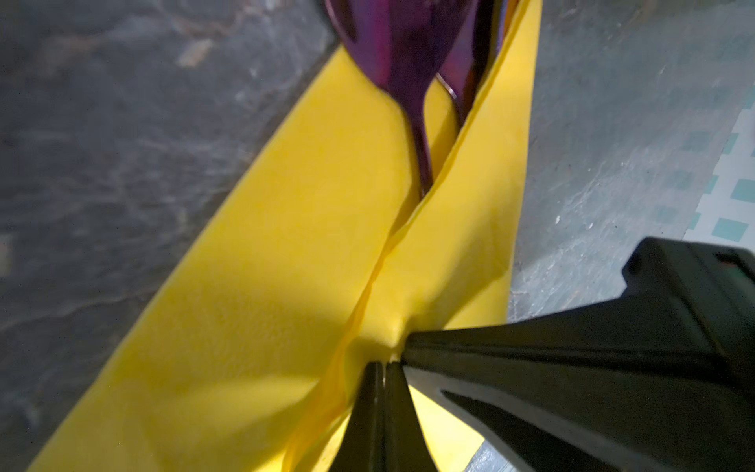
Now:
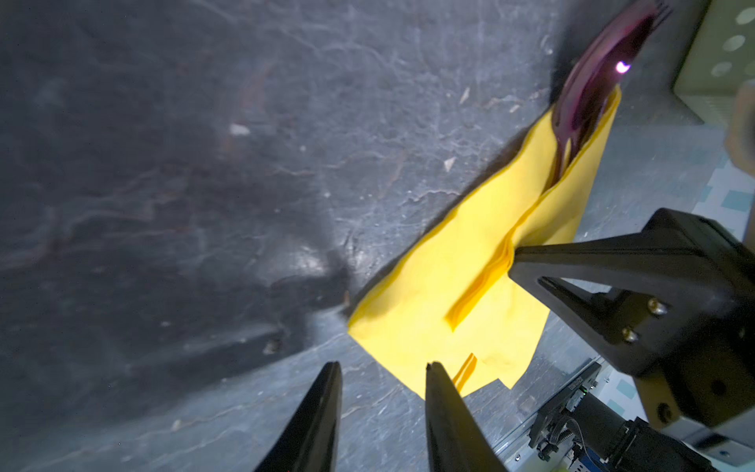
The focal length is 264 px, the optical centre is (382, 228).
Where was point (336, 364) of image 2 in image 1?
moved
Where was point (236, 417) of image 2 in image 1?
out of view
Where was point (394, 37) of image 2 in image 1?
out of view
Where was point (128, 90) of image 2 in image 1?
out of view
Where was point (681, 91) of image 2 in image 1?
out of view
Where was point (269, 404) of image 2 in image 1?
out of view
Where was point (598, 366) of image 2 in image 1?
hidden
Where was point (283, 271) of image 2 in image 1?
out of view
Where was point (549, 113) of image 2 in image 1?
[347, 43]
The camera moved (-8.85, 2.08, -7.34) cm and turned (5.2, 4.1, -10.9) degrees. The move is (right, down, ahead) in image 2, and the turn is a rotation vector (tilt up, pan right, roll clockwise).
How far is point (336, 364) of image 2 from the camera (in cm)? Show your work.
In image 1: it moved, so can't triangulate
Depth by eye ≈ 9.0 cm
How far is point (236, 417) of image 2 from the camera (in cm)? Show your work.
In image 1: out of view, so can't triangulate
Depth by eye ≈ 9.6 cm
